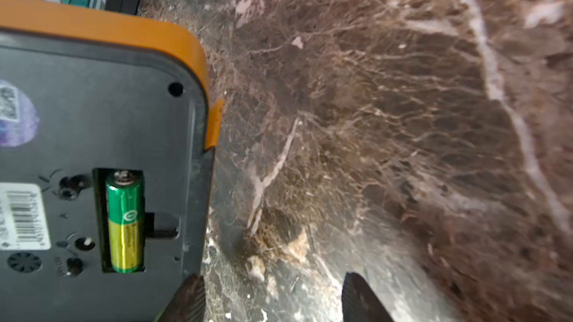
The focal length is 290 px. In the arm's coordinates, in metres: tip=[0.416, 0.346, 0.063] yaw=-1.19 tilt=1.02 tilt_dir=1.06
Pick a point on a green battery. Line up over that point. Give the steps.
Green battery: pixel (125, 182)
Where the gripper would land: (344, 267)
Offset right in the picture ≈ -0.033 m
Offset up in the picture ≈ 0.030 m
Picture right, in the arm's axes = (cos(yaw), sin(yaw)) = (cos(-1.19), sin(-1.19)) = (0.372, -0.928)
Picture up, in the arm's axes = (-sin(yaw), cos(yaw)) = (0.928, 0.372)
Move = offset right × picture right + offset up × picture up = -0.033 × (0.372, -0.928) + 0.030 × (0.928, 0.372) = (0.016, 0.042) m
Target = tip + move = (0.416, 0.346) + (0.016, 0.042) = (0.432, 0.388) m
Distance to move = √(0.016² + 0.042²) = 0.045 m
Lined up before the move (within 0.02 m)? 0.045 ≥ 0.02, so no
